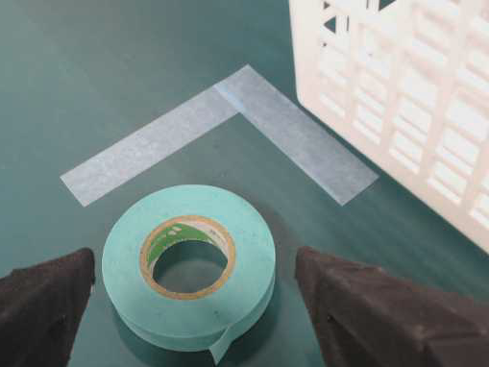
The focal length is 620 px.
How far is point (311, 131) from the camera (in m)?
0.226
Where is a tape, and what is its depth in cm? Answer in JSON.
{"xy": [204, 319], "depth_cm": 18.0}
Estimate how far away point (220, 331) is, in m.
0.178
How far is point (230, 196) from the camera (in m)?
0.200
